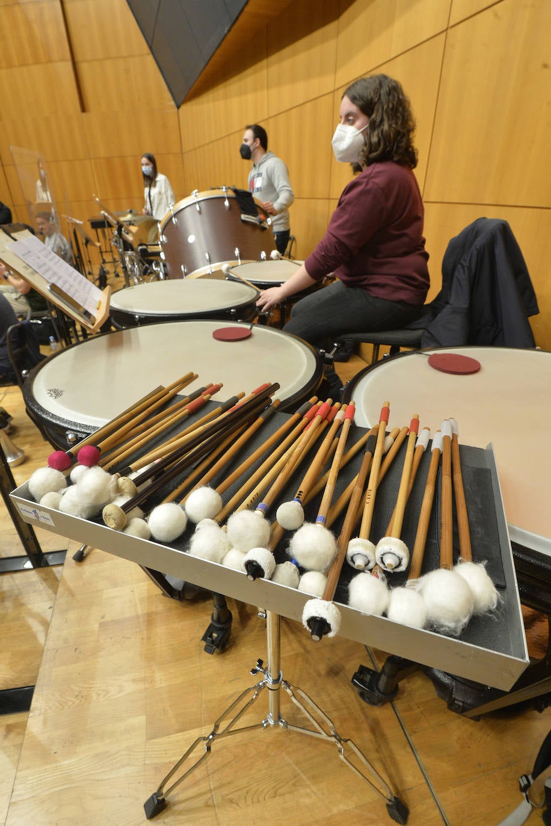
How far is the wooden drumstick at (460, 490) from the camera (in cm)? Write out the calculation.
Edges: (452, 419), (466, 561)
Actual span ≈ 17.9 cm
Span in the image = sqrt((466 - 452)^2 + (561 - 419)^2) = 143 px
Focal length ≈ 410 px
Distance from the camera = focal length * actual span / span in the image = 410 * 17.9 / 143 = 51.3 cm
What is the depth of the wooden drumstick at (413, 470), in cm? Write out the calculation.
Edges: (426, 428), (390, 534)
Actual span ≈ 17.1 cm
Span in the image = sqrt((426 - 390)^2 + (534 - 428)^2) = 112 px
Distance from the camera = focal length * actual span / span in the image = 410 * 17.1 / 112 = 62.6 cm
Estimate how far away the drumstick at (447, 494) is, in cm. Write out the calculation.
Edges: (447, 420), (446, 568)
Actual span ≈ 18.0 cm
Span in the image = sqrt((447 - 446)^2 + (568 - 420)^2) = 148 px
Distance from the camera = focal length * actual span / span in the image = 410 * 18.0 / 148 = 49.9 cm
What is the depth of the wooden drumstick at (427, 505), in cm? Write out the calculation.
Edges: (439, 431), (413, 578)
Actual span ≈ 18.2 cm
Span in the image = sqrt((439 - 413)^2 + (578 - 431)^2) = 149 px
Distance from the camera = focal length * actual span / span in the image = 410 * 18.2 / 149 = 50.1 cm
